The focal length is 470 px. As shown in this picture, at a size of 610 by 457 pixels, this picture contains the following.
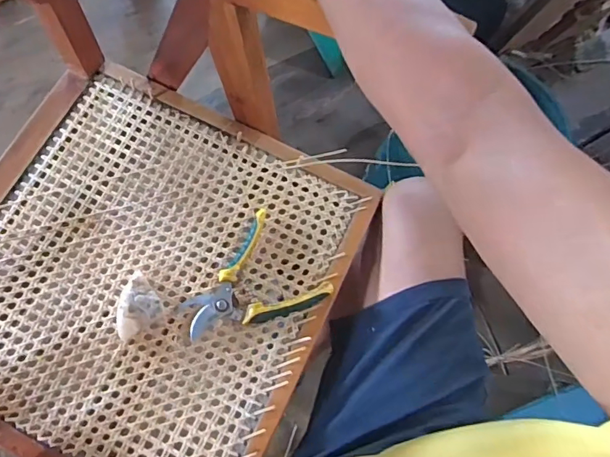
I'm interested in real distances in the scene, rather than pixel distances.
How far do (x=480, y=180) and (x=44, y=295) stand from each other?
0.494 m

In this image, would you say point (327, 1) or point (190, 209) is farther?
point (190, 209)

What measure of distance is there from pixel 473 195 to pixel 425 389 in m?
0.342

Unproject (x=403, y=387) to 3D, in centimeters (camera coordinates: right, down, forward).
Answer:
(11.0, 18.8, 58.0)

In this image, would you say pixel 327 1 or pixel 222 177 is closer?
pixel 327 1

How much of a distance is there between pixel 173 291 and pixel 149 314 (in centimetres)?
4.4

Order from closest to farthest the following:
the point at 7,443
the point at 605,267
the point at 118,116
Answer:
the point at 605,267, the point at 7,443, the point at 118,116

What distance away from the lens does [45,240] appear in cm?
55.3

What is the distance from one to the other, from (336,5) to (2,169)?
470mm

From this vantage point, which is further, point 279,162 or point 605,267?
point 279,162

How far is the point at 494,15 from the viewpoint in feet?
3.977

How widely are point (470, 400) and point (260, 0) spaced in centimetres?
47.7

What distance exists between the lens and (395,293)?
0.628 metres

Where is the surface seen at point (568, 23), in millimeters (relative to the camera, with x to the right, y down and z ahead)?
(675, -542, 1416)

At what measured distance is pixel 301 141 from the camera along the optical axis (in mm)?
1251

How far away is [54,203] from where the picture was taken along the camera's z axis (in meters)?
0.568

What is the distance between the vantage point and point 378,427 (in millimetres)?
571

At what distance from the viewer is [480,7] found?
3.901ft

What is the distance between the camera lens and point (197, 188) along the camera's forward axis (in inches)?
24.47

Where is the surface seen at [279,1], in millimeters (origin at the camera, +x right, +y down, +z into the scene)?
(-28, -215, 454)

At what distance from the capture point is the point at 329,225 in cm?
64.8

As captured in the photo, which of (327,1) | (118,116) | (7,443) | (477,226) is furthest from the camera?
(118,116)

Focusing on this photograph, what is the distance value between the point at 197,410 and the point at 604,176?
17.69 inches
